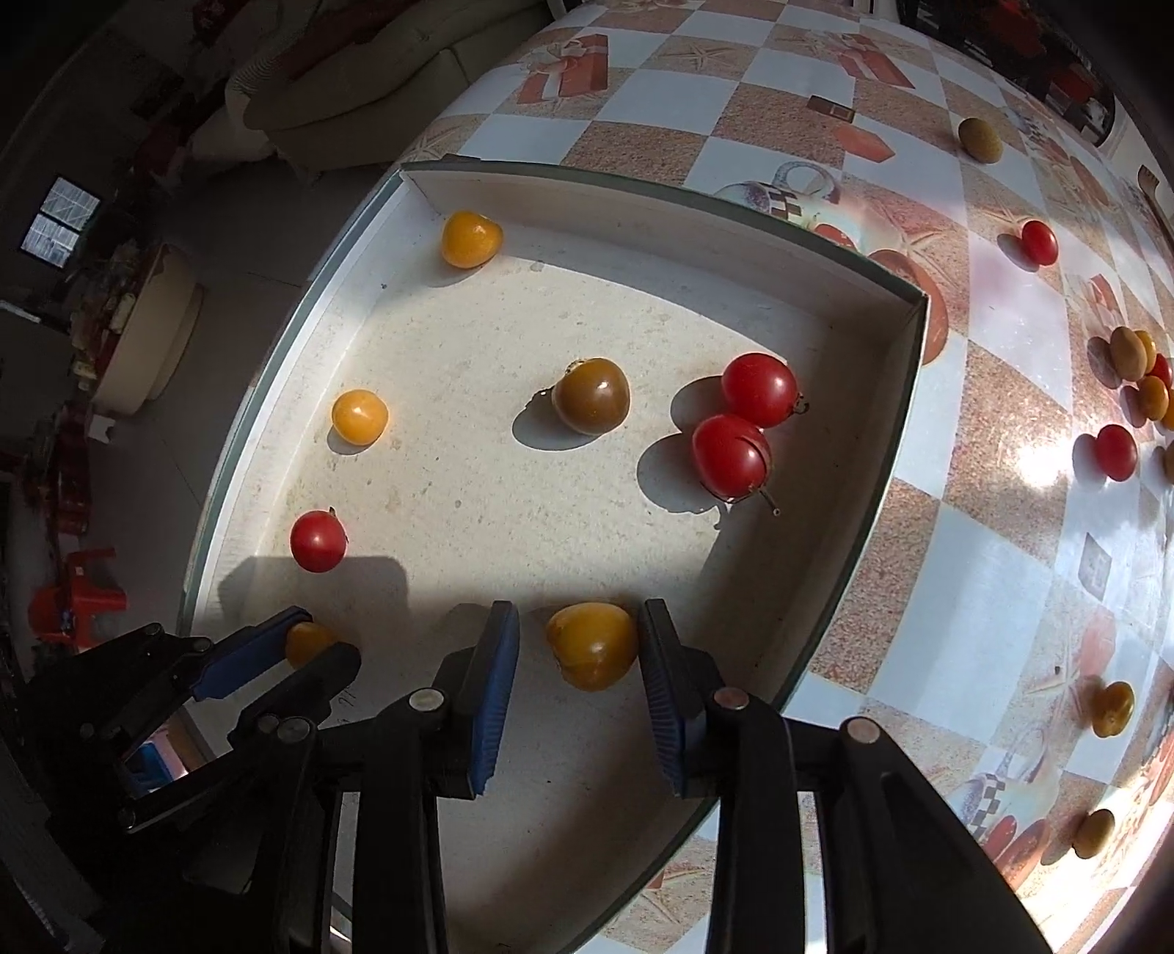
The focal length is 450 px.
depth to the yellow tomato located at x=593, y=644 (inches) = 4
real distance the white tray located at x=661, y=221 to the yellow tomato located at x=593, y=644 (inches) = 5
